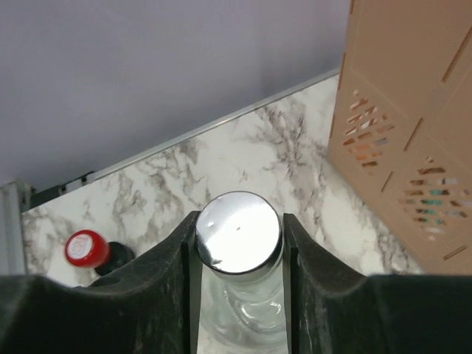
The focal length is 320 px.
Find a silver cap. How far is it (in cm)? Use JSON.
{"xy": [238, 225], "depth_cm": 12.2}
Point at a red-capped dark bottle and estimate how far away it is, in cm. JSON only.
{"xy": [99, 254], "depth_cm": 30.3}
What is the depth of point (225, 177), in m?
0.397
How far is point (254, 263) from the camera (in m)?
0.113
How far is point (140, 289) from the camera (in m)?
0.063
